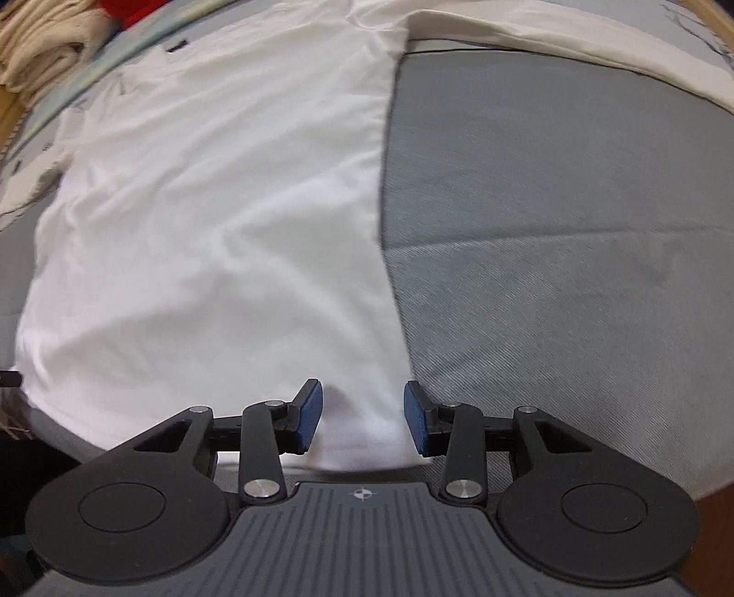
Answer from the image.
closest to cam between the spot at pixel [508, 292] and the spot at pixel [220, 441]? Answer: The spot at pixel [220, 441]
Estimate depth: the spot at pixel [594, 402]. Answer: ~15.7 cm
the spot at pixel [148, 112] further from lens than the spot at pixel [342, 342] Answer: Yes
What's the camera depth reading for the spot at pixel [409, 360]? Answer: ~18.3 cm
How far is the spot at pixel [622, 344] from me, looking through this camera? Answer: ~16.1 cm
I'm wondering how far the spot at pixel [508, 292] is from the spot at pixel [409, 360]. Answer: ~6.9 cm
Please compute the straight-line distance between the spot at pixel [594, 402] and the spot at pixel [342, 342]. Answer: ~15.0 cm
